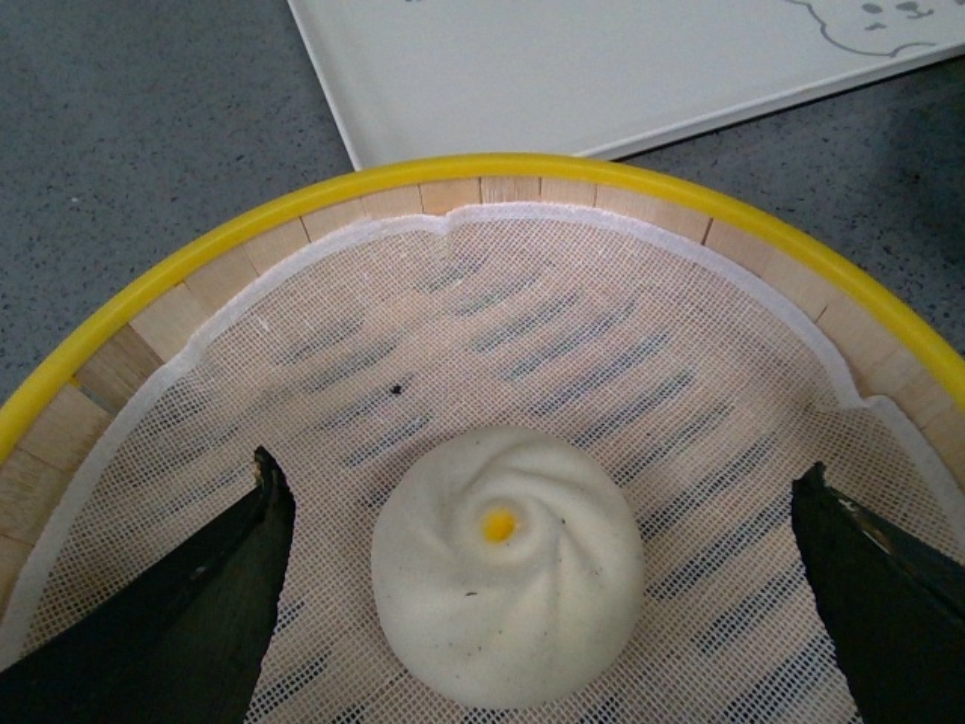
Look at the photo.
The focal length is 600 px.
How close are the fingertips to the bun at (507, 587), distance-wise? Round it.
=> 2 cm.
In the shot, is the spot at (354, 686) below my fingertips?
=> Yes.
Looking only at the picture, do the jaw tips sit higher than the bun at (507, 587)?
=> Yes.
